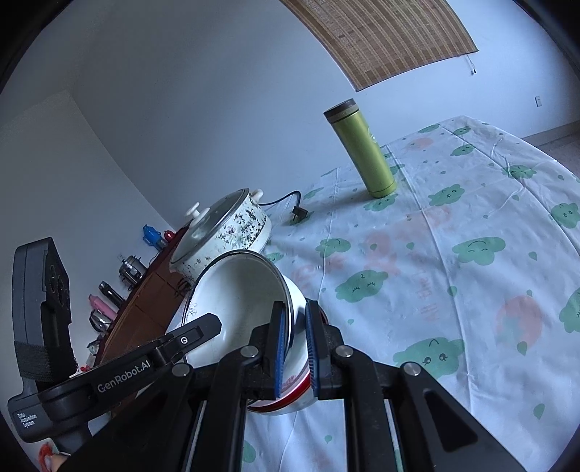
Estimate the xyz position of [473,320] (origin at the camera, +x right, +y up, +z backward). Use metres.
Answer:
(0.167, -0.065, -0.147)

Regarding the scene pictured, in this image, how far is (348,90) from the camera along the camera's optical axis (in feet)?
4.172

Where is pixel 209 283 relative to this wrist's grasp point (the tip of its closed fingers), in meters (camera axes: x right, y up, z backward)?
(-0.072, 0.008, -0.051)

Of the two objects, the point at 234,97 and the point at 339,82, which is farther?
the point at 234,97

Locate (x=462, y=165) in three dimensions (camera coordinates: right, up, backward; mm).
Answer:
(309, 154, -296)

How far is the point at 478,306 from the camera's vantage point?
15.2 centimetres

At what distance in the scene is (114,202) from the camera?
1980 mm

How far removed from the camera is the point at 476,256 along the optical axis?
0.186m

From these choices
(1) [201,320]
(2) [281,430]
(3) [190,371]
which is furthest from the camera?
(2) [281,430]

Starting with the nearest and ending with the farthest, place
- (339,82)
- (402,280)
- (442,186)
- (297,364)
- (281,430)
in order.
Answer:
(297,364) < (281,430) < (402,280) < (442,186) < (339,82)

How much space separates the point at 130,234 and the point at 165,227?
0.514 m

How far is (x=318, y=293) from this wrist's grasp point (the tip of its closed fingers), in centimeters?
18.3

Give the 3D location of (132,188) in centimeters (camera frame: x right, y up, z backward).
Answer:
(-204.0, 78.1, -222.4)

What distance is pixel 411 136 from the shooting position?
1.654 ft

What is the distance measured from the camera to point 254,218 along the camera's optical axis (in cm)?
50.0

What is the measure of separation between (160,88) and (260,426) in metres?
2.423

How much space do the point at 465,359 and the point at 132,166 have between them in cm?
306.2

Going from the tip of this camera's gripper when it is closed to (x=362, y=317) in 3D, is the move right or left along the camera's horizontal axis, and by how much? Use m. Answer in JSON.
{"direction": "right", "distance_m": 0.078}

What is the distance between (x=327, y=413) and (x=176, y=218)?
9.181ft

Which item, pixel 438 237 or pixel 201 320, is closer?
pixel 201 320

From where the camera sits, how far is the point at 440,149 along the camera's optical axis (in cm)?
37.3

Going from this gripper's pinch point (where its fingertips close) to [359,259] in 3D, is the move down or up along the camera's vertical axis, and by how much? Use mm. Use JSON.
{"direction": "up", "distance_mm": 23}

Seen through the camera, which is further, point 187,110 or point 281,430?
point 187,110

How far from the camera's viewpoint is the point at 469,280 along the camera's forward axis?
176mm

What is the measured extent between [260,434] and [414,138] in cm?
69.8

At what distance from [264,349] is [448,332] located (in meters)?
0.177

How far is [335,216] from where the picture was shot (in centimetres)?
43.6
